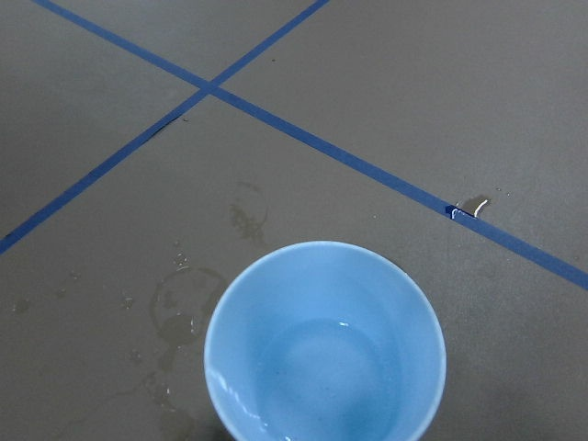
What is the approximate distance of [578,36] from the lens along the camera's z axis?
35.0cm

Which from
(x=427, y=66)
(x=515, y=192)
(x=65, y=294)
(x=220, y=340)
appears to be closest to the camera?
(x=220, y=340)

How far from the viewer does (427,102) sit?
0.316 meters

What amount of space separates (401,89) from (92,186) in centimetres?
23.6

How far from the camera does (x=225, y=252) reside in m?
0.254

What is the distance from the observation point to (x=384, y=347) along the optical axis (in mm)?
187

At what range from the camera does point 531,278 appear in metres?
0.234

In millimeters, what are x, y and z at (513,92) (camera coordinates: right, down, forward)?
(164, -95, 317)

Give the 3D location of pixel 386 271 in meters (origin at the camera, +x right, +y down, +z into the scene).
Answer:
(0.034, 0.019, 0.154)

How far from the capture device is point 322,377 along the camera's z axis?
0.202 meters

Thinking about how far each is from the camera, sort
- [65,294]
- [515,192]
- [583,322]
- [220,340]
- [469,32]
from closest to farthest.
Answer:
[220,340]
[583,322]
[65,294]
[515,192]
[469,32]

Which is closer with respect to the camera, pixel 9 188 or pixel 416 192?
pixel 416 192

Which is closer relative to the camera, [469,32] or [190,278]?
[190,278]

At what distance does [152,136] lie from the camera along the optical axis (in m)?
0.312

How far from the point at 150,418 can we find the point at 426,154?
22.8 cm

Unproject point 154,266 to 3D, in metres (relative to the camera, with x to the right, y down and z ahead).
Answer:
(-0.083, 0.028, 0.251)

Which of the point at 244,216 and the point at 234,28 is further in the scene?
the point at 234,28

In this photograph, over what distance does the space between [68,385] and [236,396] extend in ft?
0.365

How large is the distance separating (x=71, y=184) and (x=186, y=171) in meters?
0.079

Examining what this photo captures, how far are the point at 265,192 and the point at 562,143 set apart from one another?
0.204 metres

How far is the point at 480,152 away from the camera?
28.6 centimetres

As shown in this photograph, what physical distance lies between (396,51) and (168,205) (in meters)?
0.224

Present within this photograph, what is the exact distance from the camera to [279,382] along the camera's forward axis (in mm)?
200
